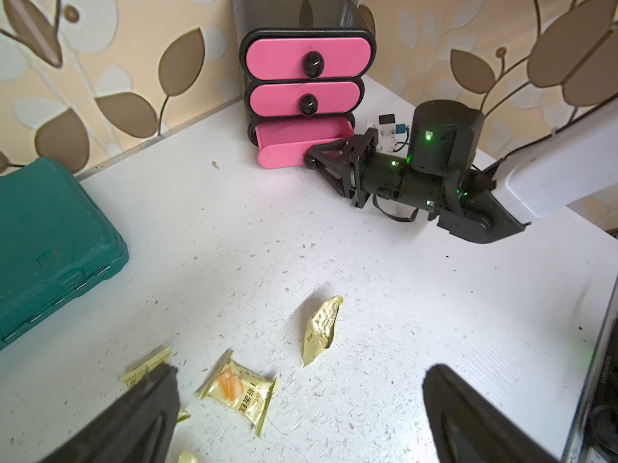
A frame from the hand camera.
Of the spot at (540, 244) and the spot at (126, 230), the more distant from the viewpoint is the spot at (540, 244).
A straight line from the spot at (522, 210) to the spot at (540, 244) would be 255 millimetres long.
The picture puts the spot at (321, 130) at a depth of 458 millimetres.
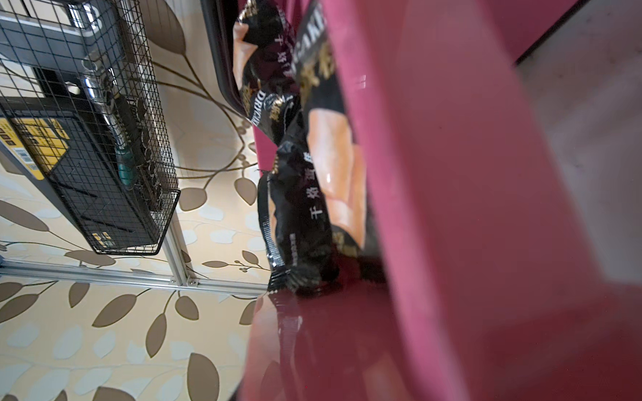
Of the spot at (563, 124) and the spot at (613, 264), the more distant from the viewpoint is the spot at (563, 124).
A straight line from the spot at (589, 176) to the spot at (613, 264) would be 35 millimetres long.
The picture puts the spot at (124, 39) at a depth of 284 millimetres.
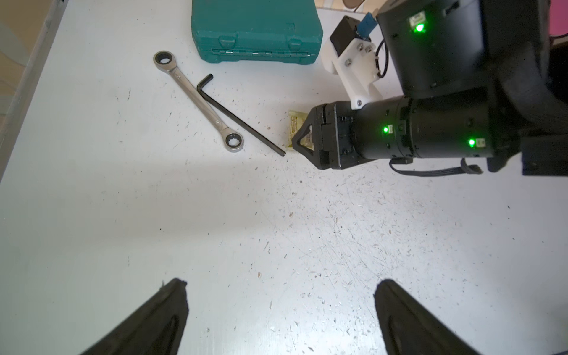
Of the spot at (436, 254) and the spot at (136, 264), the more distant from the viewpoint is the spot at (436, 254).
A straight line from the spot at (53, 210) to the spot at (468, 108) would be 463 millimetres long.
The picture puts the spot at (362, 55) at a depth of 218 millimetres.
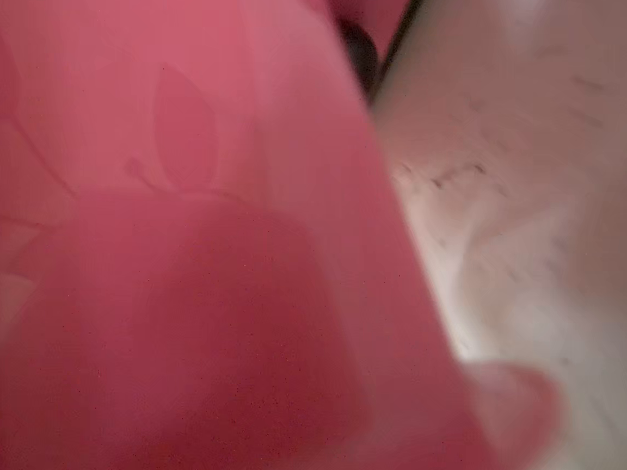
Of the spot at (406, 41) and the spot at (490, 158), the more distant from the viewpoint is the spot at (406, 41).
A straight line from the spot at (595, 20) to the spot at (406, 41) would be 69 millimetres long.
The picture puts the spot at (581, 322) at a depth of 88 millimetres.
